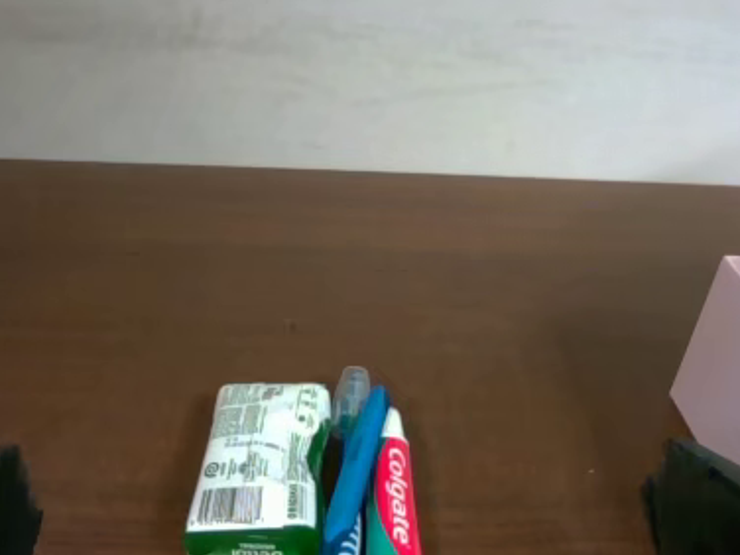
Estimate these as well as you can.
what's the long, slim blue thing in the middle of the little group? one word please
toothbrush
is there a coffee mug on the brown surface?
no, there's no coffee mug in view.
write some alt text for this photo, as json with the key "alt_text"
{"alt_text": "a few toiletries lying side by side on a dark brown wooden surface, with part of a pale pink object at the right edge"}
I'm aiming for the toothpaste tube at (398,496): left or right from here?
right
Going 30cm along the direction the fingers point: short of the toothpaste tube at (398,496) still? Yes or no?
no
